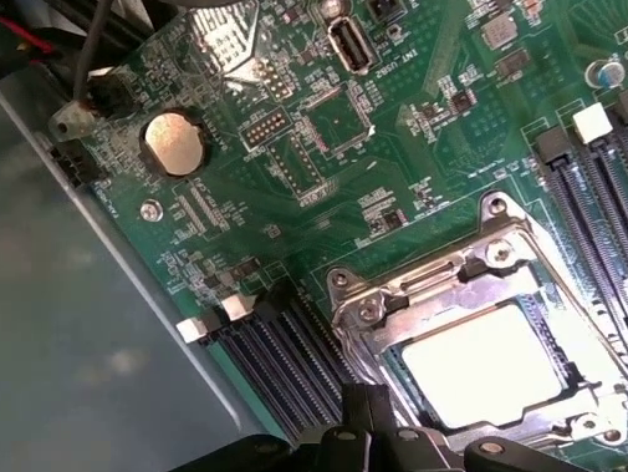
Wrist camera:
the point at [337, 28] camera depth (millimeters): 129
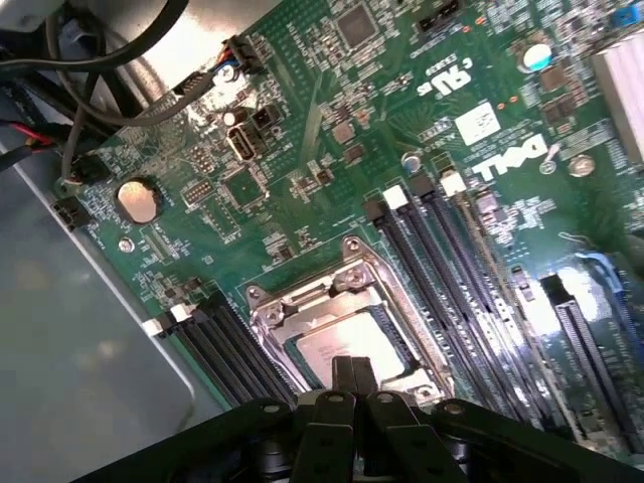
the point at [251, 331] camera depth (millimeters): 208
